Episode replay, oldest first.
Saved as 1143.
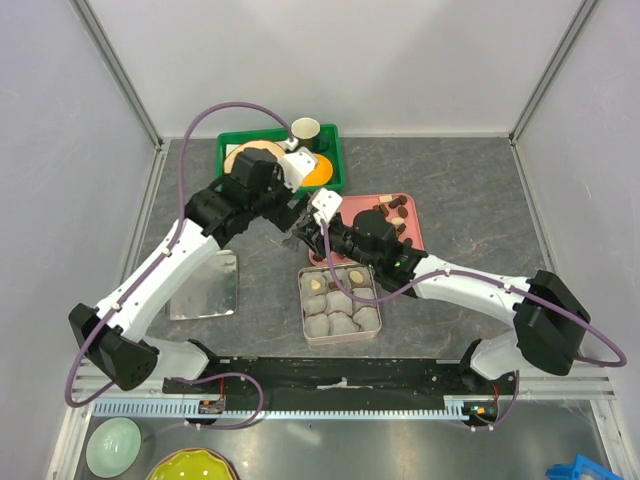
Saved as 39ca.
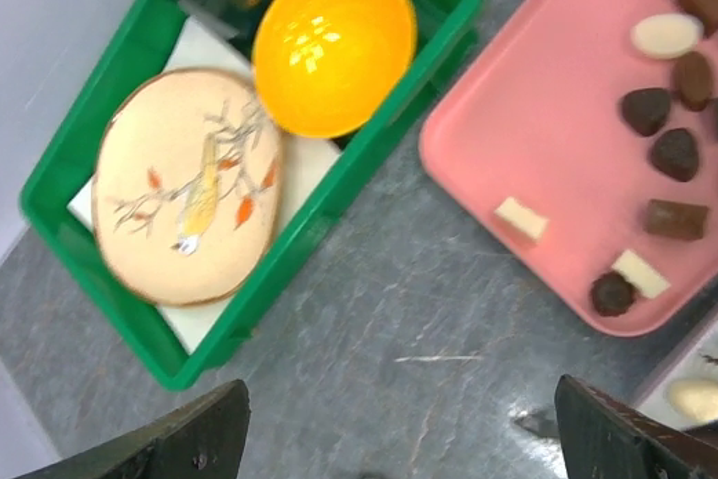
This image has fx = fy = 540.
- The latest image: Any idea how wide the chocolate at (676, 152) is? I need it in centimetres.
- Approx. 3.0cm.
